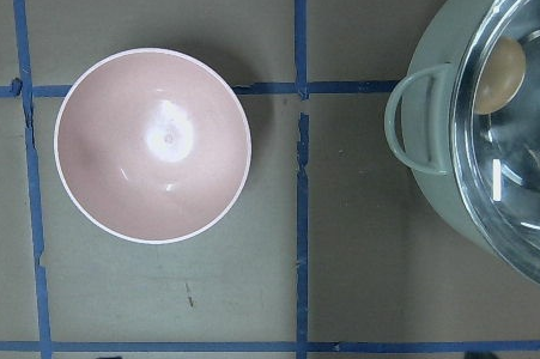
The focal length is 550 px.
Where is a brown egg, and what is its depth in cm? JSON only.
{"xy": [502, 75], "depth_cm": 40.6}
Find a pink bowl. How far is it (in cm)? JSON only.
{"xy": [153, 138], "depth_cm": 48.8}
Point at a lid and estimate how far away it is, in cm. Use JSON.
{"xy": [539, 109], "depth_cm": 44.3}
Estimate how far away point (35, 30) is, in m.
0.49
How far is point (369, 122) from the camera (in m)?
0.49
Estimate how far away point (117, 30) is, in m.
0.48
